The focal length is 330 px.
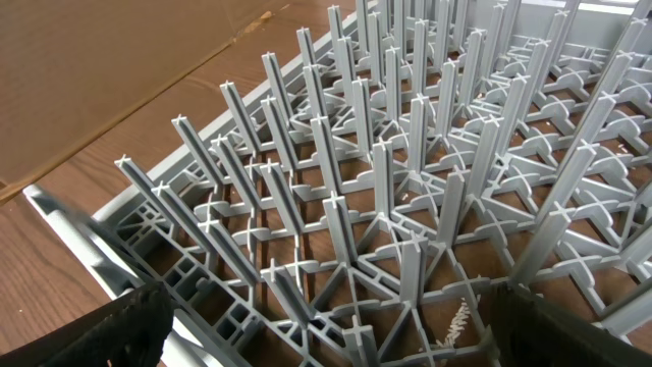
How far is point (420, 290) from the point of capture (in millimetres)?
211

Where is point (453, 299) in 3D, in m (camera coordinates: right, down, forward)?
(0.086, 0.079, 0.226)

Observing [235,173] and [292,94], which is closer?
[235,173]

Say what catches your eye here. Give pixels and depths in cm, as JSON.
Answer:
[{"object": "grey dish rack", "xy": [408, 184], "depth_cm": 28.9}]

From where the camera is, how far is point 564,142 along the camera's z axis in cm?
29.2

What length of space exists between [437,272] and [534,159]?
144mm

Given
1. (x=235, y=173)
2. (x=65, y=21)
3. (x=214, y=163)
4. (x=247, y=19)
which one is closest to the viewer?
(x=235, y=173)

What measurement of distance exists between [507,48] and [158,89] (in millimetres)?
468

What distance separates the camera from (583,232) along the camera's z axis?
0.24m

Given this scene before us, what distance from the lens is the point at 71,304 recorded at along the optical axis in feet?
0.91

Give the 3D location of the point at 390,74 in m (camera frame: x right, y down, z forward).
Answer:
(0.057, -0.101, 0.306)

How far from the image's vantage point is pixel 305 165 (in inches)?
12.73

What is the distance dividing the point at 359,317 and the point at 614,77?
25.9cm

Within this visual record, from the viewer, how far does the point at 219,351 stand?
18.2 cm

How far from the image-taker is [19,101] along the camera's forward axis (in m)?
0.37

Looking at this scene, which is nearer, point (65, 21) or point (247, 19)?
point (65, 21)

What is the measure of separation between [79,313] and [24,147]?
0.792 ft

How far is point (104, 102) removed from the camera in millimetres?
432
